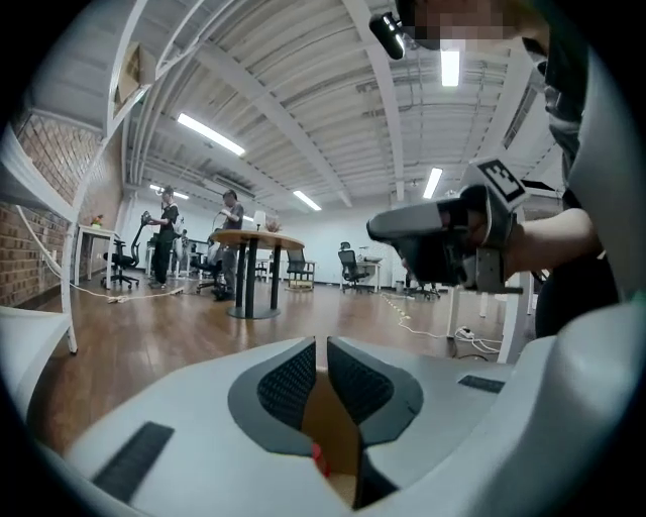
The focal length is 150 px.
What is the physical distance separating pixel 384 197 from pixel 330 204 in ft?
6.10

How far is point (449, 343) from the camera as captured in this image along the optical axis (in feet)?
2.74

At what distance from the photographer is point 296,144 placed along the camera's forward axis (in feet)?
8.07

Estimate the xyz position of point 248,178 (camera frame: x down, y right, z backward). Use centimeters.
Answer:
(-204.9, -200.2, -355.2)

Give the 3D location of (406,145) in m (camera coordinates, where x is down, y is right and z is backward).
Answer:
(-2.293, 1.701, -2.564)

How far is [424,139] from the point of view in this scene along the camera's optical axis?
229.0cm

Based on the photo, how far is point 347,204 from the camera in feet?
16.07

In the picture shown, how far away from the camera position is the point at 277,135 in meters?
2.50

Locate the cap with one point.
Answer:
(320,458)

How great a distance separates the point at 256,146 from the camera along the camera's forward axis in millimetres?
2766

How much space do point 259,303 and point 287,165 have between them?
3.30 meters

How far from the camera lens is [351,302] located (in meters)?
2.46

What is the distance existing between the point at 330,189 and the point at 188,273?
17.537 feet

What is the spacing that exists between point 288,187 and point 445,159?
4360mm

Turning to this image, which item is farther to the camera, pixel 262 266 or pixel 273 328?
pixel 262 266

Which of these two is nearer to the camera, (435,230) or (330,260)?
(435,230)

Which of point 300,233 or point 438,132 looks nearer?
point 438,132

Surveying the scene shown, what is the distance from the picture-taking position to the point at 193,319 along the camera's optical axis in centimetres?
97.0
